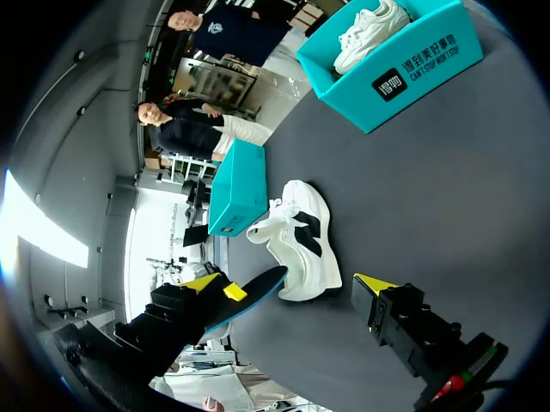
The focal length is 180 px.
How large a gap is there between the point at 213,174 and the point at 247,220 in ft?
13.660

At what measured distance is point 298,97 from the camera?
7.034 feet

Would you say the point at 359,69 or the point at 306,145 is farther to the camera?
the point at 306,145

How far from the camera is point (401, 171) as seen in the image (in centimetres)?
26.3

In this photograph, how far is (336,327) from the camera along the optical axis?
1.044 ft

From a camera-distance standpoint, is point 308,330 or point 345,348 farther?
point 308,330

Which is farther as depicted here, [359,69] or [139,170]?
[139,170]

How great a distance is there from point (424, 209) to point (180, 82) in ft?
19.324

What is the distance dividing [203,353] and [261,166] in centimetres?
221.0

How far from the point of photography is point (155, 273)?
1301 millimetres

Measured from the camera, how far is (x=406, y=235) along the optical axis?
0.244 metres

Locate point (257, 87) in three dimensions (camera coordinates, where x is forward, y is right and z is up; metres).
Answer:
(3.864, -0.813, 3.248)

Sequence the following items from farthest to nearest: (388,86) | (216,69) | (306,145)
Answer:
(216,69)
(306,145)
(388,86)

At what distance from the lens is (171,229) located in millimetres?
3728

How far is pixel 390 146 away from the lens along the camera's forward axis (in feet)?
0.928

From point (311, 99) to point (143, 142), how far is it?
5.129m

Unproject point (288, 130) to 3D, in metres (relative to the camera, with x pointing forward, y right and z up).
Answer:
(0.605, -0.001, 0.293)

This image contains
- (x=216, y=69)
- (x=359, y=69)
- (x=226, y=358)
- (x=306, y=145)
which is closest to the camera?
(x=359, y=69)

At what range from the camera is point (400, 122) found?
0.264m

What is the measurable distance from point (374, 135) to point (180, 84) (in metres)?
5.722

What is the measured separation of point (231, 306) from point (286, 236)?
6.45 inches

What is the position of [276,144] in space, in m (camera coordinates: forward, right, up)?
(0.661, -0.047, 0.257)

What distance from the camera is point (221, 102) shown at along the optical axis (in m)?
3.151
